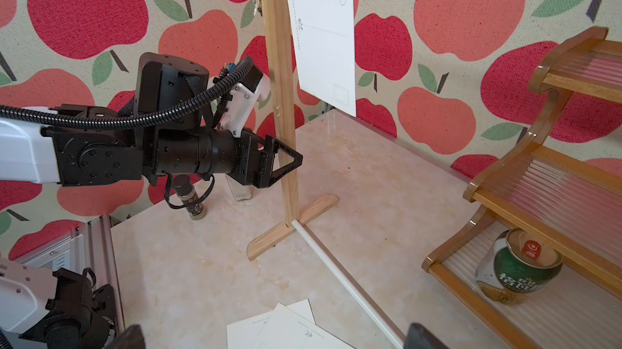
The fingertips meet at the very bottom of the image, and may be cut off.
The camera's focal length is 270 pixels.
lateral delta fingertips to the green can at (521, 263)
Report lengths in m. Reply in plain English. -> To line the gripper up with the green can at (521, 263), it needs to move 0.30 m right.
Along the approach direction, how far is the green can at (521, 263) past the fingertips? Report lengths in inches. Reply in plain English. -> Only counting the approach direction, the green can at (521, 263) is forward of the fingertip plane by 8 in.
